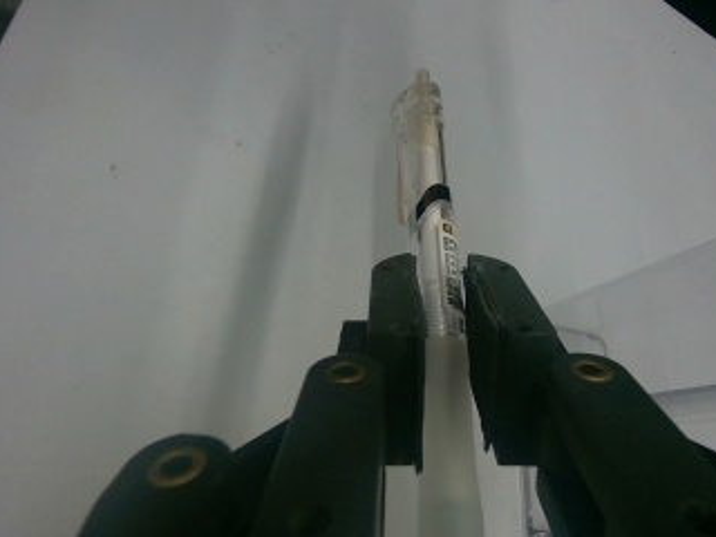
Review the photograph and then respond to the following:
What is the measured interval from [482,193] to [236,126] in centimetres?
11.4

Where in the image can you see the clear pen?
(421, 144)

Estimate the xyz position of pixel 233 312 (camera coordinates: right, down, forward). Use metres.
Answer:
(-0.039, 0.014, 0.159)

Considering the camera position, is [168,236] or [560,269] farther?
[560,269]

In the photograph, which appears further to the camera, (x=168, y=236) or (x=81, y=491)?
(x=168, y=236)

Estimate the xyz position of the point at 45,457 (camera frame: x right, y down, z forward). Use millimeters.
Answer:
(-78, 47, 127)

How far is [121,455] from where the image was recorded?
134mm

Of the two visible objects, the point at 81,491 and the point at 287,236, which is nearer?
the point at 81,491

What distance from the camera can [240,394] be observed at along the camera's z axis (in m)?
0.151

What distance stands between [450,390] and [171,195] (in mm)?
122

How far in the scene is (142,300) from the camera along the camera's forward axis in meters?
0.150

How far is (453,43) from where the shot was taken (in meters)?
0.260

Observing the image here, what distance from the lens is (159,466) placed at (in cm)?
5.8

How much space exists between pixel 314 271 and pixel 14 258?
0.086 meters

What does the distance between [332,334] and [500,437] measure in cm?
10.0

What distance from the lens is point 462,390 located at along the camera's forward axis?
0.081 metres

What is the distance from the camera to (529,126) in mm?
264

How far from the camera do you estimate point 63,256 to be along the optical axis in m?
0.145
